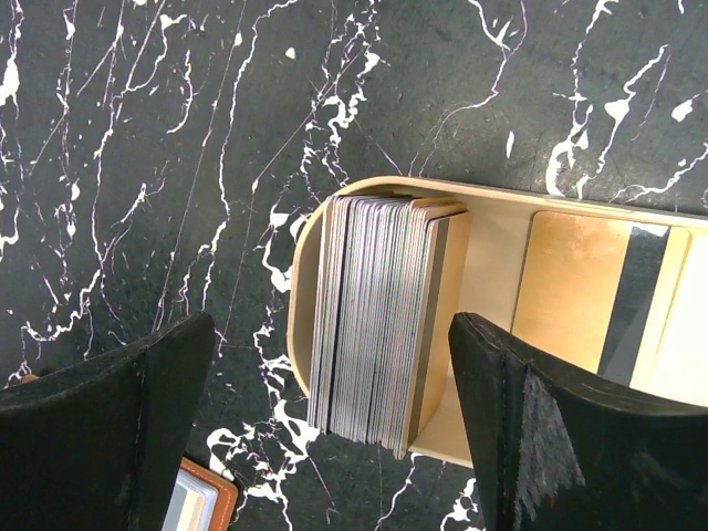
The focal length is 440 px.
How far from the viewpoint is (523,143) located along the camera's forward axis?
17.2 centimetres

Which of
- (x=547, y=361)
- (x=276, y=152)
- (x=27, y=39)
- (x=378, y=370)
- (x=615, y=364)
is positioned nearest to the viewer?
(x=547, y=361)

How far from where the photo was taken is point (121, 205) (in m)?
0.233

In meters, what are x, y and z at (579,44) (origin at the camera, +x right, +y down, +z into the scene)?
(0.083, -0.084, 0.160)

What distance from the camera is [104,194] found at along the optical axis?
235 millimetres

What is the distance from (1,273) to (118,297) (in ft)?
0.299

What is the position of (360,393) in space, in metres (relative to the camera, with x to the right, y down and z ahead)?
(0.002, 0.042, 0.149)

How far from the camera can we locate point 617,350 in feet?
0.571

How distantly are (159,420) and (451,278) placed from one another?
0.109 metres

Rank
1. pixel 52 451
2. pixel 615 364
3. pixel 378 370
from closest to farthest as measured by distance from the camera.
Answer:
pixel 52 451 → pixel 378 370 → pixel 615 364

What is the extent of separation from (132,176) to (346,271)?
152mm

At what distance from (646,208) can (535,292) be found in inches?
2.02

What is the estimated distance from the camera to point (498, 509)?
0.104 m

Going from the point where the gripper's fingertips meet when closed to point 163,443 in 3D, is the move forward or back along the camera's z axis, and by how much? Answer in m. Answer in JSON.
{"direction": "back", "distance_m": 0.044}

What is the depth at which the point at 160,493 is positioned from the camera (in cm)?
10.5

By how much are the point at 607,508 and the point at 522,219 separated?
4.95 inches

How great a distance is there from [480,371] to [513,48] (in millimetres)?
126

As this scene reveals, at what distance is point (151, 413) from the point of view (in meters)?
0.099

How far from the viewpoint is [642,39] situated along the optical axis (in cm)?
15.4

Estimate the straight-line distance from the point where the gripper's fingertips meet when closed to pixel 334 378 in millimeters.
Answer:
21

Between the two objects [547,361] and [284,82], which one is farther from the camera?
[284,82]

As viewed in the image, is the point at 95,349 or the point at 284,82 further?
the point at 95,349

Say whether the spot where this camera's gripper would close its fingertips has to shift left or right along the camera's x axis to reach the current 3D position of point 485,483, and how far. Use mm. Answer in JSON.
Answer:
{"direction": "right", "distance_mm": 42}

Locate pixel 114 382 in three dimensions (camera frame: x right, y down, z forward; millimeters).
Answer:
(-47, 22, 84)

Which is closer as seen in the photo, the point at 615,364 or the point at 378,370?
the point at 378,370

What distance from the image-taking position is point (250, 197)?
21.1 cm

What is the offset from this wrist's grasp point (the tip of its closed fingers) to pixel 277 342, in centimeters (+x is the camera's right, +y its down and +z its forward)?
(-3.2, 2.1, 7.5)
